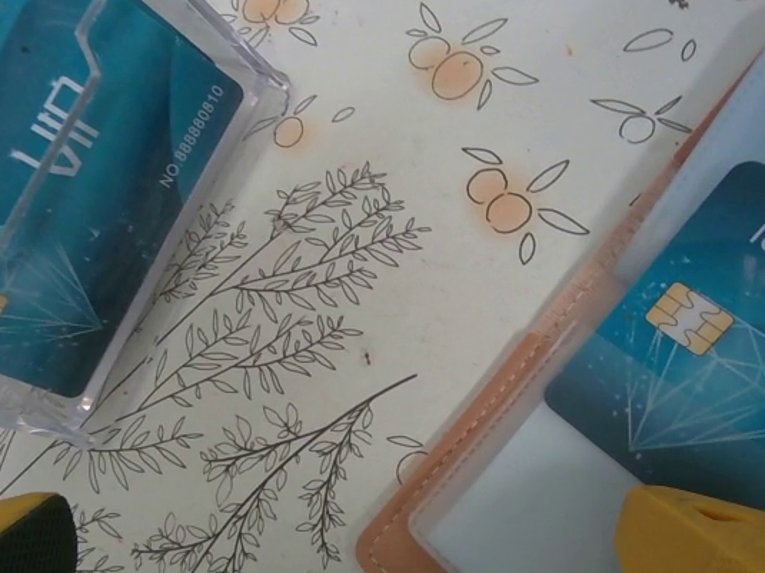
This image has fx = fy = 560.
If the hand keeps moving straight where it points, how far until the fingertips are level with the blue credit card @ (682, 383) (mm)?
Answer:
12 millimeters
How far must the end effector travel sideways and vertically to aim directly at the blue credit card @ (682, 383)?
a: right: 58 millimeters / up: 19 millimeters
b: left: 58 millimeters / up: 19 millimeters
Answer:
a: right: 58 millimeters / up: 19 millimeters
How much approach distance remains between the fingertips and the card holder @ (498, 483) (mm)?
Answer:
16 millimeters
